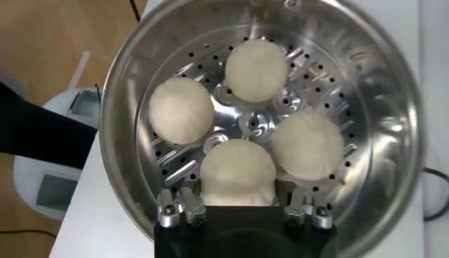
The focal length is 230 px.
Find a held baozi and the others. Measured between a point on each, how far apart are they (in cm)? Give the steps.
Held baozi: pixel (238, 169), depth ≈ 23.3 cm
Others: pixel (181, 110), depth ≈ 23.9 cm
Gap across the image ≈ 8.4 cm
Depth gap = 23.9 - 23.3 = 0.6 cm
Total distance = √(gap across the image² + depth gap²) = √(8.4² + 0.6²) = 8.4 cm
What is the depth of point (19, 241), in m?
1.09
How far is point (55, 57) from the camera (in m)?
1.35
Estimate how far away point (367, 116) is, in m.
0.26
